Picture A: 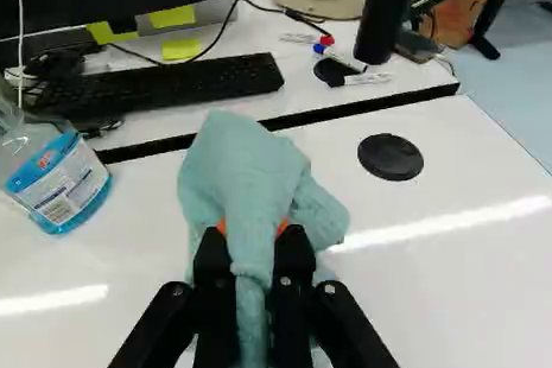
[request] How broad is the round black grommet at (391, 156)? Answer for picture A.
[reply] 4 inches
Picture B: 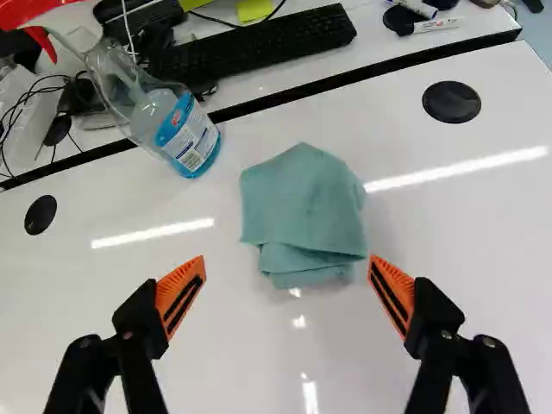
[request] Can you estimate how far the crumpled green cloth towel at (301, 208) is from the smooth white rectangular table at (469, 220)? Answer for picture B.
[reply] 9 inches
